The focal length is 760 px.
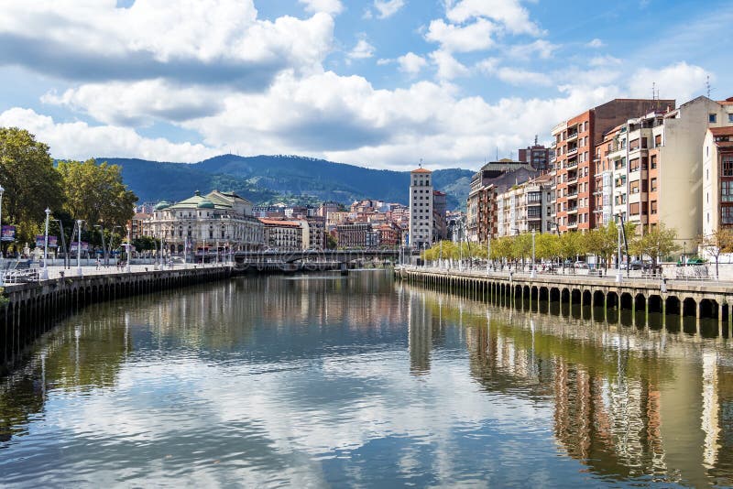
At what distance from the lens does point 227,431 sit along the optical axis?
1094 inches

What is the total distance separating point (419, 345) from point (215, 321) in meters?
25.5

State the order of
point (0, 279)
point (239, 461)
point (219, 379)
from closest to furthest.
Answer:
point (239, 461)
point (219, 379)
point (0, 279)

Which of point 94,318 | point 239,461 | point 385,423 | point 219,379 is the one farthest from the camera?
point 94,318

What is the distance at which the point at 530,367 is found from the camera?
41469 millimetres

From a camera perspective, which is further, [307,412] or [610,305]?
[610,305]

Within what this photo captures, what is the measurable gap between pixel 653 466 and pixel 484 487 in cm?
577

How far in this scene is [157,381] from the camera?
37719mm

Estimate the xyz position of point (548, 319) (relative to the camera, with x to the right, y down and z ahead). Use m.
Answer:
(16.80, 6.90, 69.81)

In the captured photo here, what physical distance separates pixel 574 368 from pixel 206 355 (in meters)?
21.9

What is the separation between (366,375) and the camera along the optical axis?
129 ft

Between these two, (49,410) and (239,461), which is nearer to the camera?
(239,461)

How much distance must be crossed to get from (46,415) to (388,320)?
154ft

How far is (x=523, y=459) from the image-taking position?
24.6 meters

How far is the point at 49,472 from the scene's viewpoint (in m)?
23.0

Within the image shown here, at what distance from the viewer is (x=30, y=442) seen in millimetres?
25891

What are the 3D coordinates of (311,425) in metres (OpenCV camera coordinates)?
(-2.07, 6.87, 28.69)

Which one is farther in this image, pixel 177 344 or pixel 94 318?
pixel 94 318

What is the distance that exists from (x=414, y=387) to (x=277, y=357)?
1264cm

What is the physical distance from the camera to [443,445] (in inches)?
1027

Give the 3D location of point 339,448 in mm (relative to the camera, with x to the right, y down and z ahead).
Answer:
(-923, 6965, 25812)

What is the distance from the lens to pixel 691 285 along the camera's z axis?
61.0 metres

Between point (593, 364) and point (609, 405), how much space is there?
1104 cm
